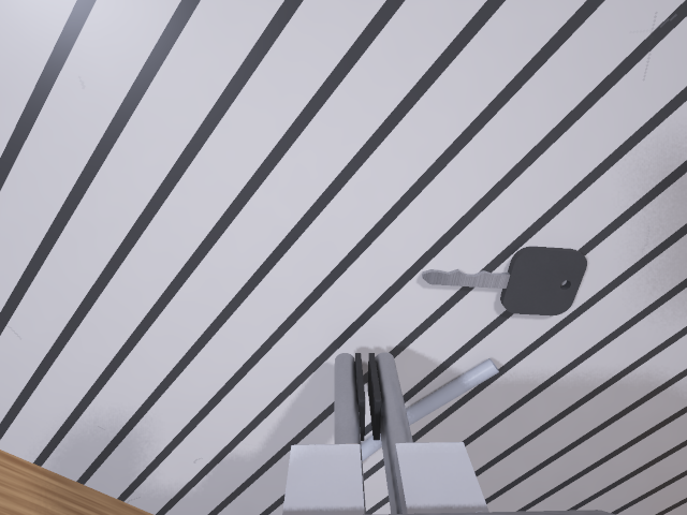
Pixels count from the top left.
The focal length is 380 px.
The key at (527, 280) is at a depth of 0.140 m.
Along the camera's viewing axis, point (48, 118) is 0.115 m out.
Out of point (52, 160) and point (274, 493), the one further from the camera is point (274, 493).
